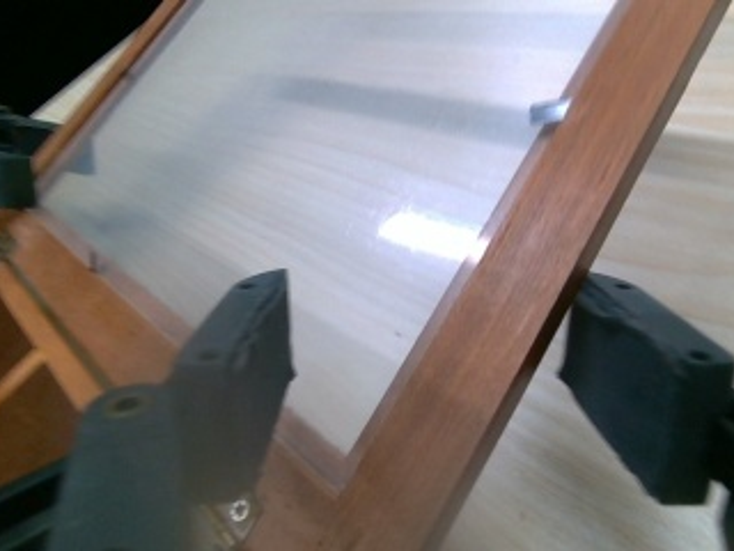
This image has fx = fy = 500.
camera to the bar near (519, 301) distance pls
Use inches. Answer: 3.2
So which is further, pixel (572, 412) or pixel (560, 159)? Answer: pixel (572, 412)
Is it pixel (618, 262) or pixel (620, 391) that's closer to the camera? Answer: pixel (620, 391)
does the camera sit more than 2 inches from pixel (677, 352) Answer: Yes
